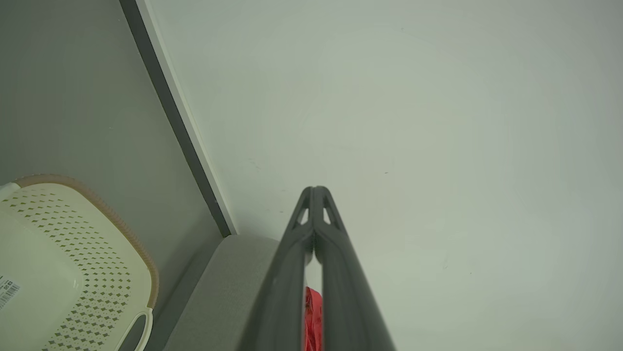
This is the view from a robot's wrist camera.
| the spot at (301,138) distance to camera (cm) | 62.8 |
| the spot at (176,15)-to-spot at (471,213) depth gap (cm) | 16.9 |
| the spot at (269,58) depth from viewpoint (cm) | 52.7 |
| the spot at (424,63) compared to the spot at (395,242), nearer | spot at (424,63) |
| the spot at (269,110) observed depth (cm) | 59.1 |
